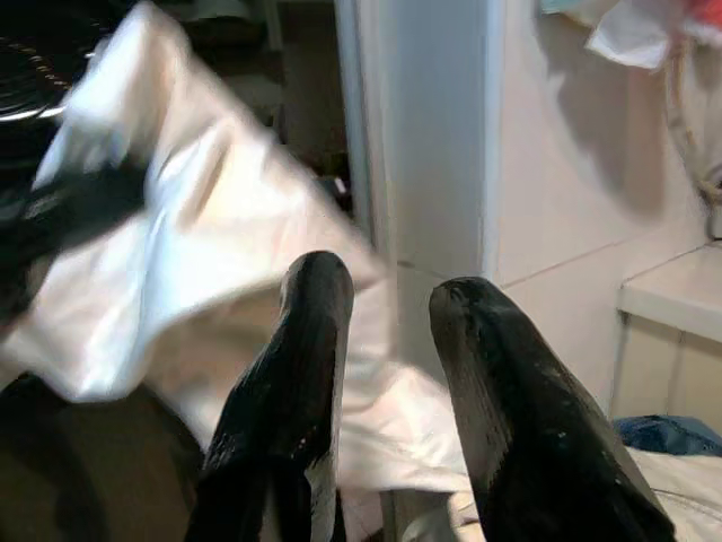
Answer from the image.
**Question:** Depth order question: does the spot at pixel <661, 404> come after the spot at pixel <571, 107> going away from the camera? (Y/N)
**Answer:** Y.

**Question:** What's the depth to the spot at pixel <615, 322>?
**Answer:** 45.7 cm.

**Question:** What's the straight distance from the spot at pixel <615, 322> over to the spot at pixel <243, 451>?
**Answer:** 48.4 cm.

**Question:** How far off is the spot at pixel <475, 300> from whoever took this picture?
**Answer:** 8.3 cm.

**Question:** Need depth of the spot at pixel <442, 69> from the camera.
**Answer:** 36.3 cm.

**Question:** In the actual world, the spot at pixel <500, 67> is how far from the spot at pixel <571, 107>?
**Answer:** 8.0 cm.

**Question:** Is the spot at pixel <243, 451> farther from the camera than the spot at pixel <500, 67>, or is it the other way around?
**Answer:** The spot at pixel <500, 67>.

**Question:** what is distance between the spot at pixel <475, 300> and the spot at pixel <661, 404>
**Answer:** 55.5 cm.

